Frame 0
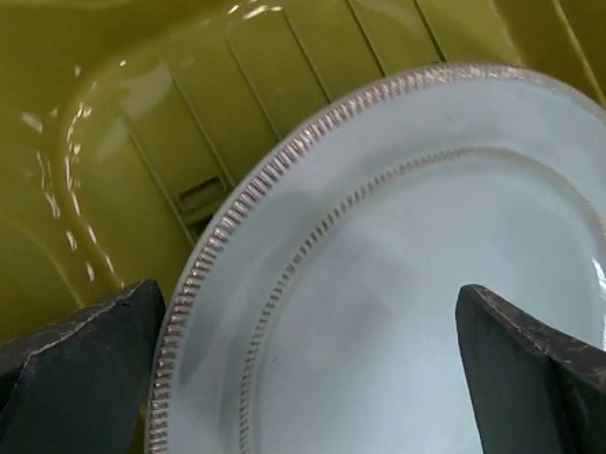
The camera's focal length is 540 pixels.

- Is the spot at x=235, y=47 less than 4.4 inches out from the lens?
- No.
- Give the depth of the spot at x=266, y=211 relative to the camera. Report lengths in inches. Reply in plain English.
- 5.2 inches.
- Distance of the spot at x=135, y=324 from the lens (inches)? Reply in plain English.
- About 5.2 inches.
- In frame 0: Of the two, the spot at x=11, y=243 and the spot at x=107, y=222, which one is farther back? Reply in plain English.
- Farther: the spot at x=107, y=222
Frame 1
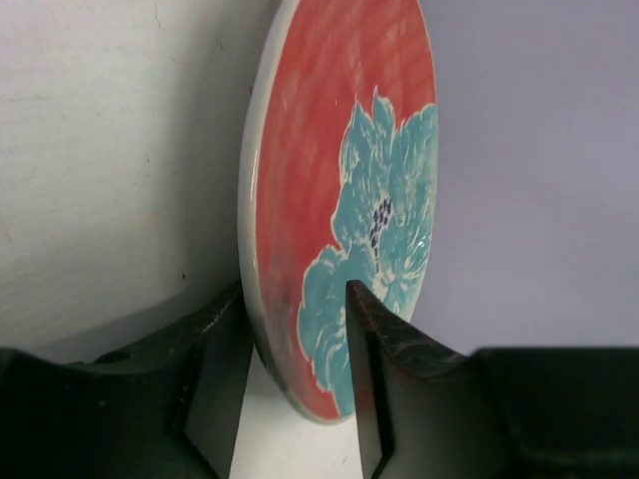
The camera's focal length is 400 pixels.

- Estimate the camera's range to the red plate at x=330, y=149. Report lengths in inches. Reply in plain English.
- Estimated at 6.9 inches.
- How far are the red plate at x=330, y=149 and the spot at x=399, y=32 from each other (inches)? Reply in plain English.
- It's about 3.4 inches.
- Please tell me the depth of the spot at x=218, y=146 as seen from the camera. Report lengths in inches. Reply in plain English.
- Depth: 5.0 inches.
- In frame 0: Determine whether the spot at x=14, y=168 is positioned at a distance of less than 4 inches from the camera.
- No.
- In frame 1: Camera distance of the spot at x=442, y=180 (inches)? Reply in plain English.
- That's 14.8 inches.
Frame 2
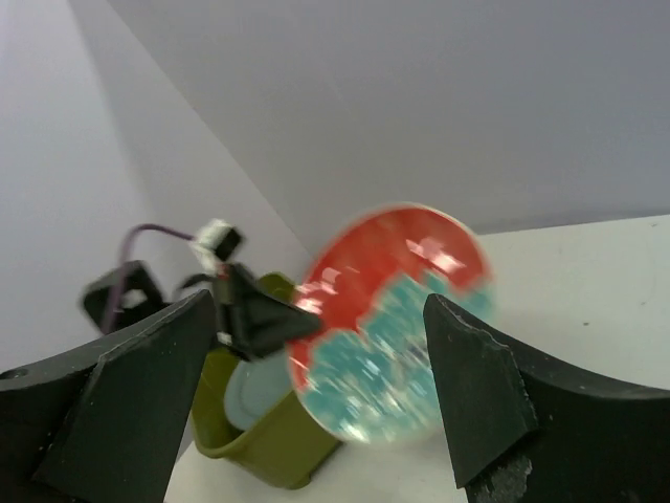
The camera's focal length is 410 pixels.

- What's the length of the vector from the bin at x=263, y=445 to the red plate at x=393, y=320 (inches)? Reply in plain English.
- About 12.6 inches, straight-line.
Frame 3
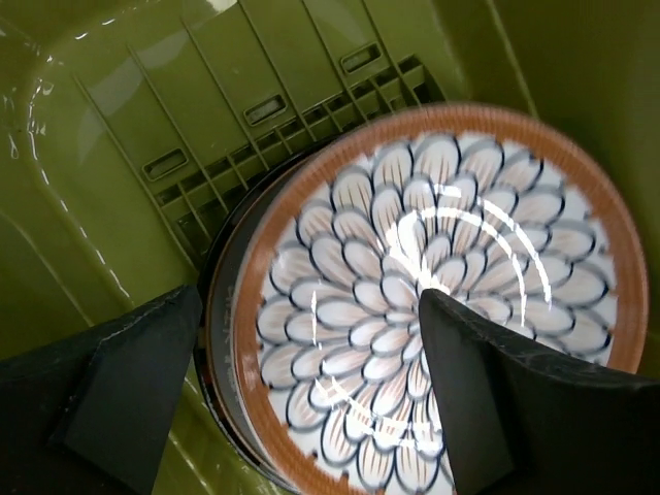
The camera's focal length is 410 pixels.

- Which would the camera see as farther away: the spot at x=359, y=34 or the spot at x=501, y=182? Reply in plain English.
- That's the spot at x=359, y=34.
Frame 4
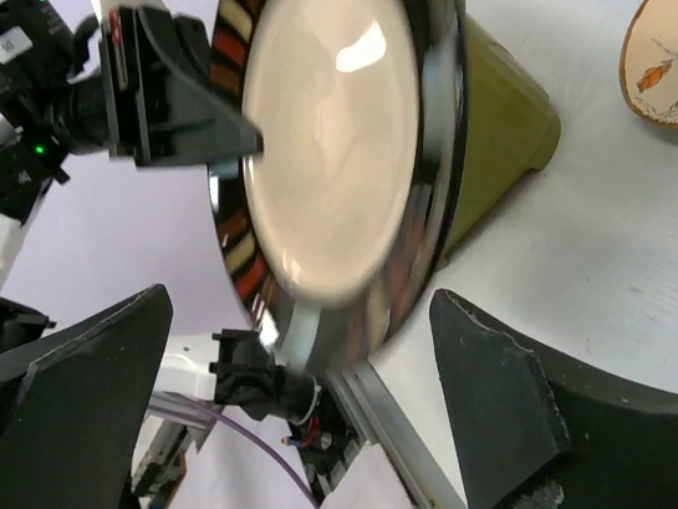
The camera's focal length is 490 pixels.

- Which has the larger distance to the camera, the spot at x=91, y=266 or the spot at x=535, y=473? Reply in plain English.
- the spot at x=91, y=266
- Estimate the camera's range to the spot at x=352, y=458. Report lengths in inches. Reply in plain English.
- Its depth is about 21.0 inches.
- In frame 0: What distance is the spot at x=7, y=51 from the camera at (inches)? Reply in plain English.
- 8.3 inches.
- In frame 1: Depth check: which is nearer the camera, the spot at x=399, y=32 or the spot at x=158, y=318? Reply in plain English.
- The spot at x=158, y=318 sits closer.
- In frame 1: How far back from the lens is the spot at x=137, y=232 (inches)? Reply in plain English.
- Estimated at 4.1 inches.
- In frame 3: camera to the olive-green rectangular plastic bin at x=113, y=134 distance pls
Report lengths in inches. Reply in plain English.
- It's about 8.4 inches away.
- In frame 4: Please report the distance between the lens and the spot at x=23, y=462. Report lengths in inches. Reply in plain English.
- Somewhere near 2.9 inches.
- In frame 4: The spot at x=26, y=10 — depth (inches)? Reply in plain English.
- It's roughly 12.3 inches from the lens.
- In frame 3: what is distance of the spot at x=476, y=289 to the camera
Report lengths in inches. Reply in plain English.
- 7.4 inches or so.
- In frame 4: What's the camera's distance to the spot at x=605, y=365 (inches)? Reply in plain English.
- Around 13.6 inches.
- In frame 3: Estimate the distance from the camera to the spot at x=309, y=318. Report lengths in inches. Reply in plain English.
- It's roughly 6.8 inches from the lens.
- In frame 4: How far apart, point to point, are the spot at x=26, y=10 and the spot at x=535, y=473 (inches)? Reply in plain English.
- Roughly 15.4 inches in a straight line.
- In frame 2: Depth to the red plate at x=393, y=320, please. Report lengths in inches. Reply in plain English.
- Roughly 14.3 inches.
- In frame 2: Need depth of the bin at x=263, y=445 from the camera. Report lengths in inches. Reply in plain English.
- Around 22.1 inches.
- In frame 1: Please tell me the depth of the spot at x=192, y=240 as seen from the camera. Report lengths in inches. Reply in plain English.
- It's 4.8 inches away.
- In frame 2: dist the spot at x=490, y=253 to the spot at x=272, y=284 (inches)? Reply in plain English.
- My estimate is 17.6 inches.
